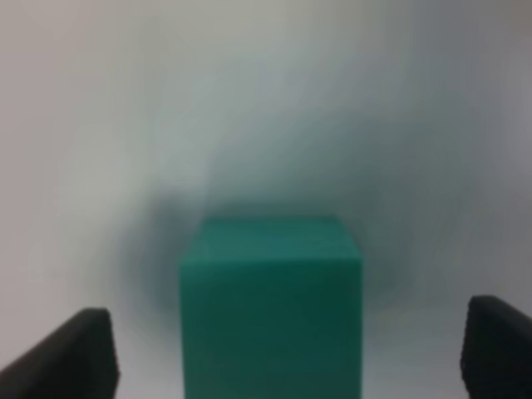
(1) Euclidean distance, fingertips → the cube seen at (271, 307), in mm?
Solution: I'd put it at 13 mm.
